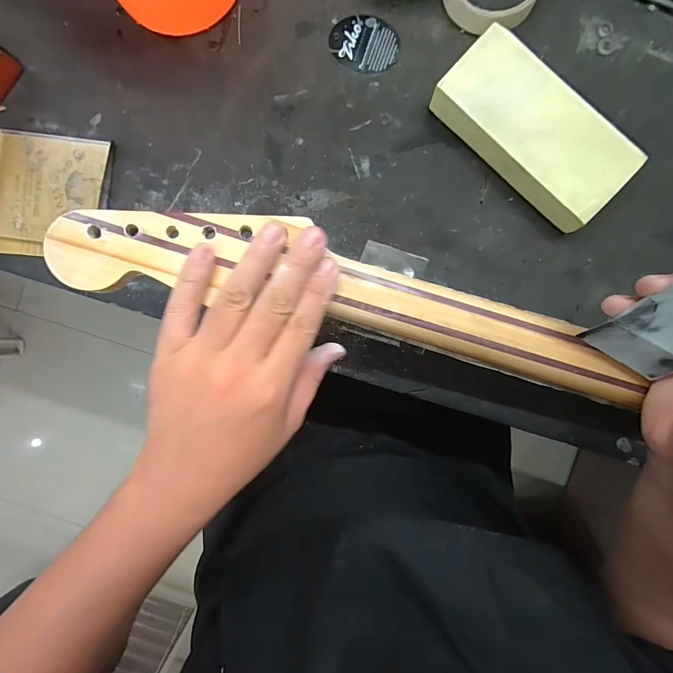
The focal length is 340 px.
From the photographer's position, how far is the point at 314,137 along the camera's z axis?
1.050 ft

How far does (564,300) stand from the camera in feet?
1.010

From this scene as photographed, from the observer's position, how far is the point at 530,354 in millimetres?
248

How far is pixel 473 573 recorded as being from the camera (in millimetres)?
244

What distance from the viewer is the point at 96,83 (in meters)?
0.328

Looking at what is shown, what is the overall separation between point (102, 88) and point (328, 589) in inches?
18.66

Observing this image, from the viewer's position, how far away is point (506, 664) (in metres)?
0.199

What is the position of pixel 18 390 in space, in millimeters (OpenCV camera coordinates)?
(-1115, 190, 1191)

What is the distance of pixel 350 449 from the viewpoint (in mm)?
446

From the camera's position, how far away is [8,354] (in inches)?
43.54

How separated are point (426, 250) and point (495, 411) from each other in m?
0.162

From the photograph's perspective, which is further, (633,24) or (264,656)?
(633,24)

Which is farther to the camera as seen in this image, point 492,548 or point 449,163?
point 449,163

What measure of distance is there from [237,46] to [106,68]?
0.427 ft

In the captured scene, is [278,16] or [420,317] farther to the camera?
[278,16]

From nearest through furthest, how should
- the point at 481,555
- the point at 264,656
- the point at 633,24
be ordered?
the point at 264,656 → the point at 481,555 → the point at 633,24

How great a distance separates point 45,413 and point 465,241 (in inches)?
62.75

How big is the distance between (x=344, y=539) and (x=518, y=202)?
0.325m

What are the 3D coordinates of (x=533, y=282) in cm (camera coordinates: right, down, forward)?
(18.0, -4.9, 31.2)

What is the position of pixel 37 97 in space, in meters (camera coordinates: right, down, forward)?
(-0.293, -0.235, 0.333)

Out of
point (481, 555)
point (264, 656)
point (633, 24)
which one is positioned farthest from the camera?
point (633, 24)

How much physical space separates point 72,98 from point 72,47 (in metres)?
0.050

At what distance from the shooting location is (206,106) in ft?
1.054
